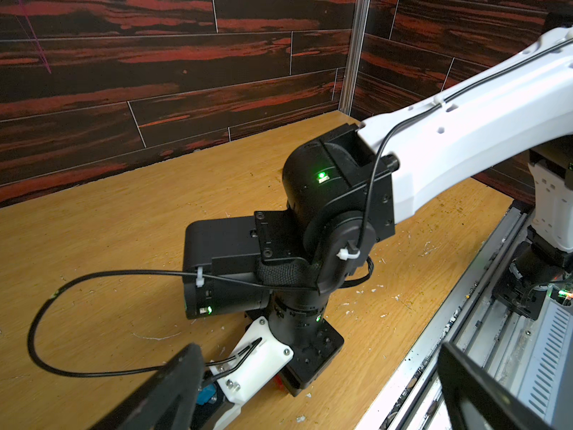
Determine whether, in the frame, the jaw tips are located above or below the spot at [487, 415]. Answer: Above
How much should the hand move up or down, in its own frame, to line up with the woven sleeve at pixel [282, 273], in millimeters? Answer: Down by 23 millimeters
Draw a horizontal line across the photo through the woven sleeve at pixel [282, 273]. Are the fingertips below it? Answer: Yes
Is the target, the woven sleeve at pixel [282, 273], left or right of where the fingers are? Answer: Left
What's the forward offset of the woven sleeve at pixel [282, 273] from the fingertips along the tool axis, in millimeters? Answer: Approx. 74 millimeters
